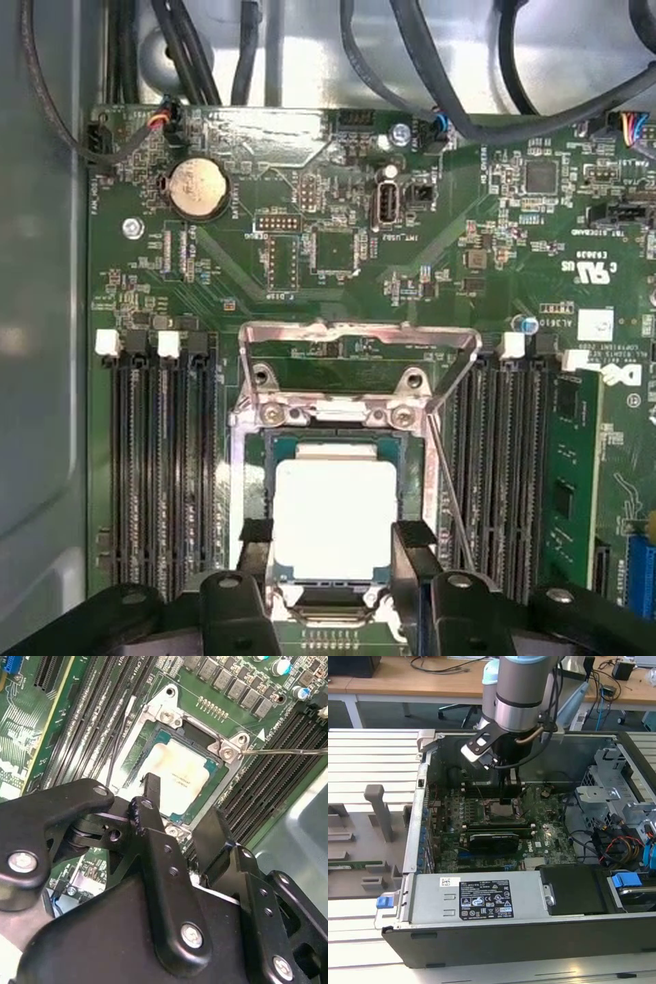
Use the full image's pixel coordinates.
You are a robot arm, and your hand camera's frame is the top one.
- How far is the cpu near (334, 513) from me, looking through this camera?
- 7.6 inches
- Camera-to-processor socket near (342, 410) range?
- 7.6 inches
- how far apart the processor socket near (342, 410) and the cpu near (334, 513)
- 1.4 inches
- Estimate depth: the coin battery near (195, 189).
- 7.4 inches
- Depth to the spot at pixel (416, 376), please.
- 7.9 inches
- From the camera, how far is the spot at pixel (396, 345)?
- 8.0 inches
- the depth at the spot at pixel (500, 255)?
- 7.9 inches
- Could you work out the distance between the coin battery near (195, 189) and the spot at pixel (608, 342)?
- 6.3 inches
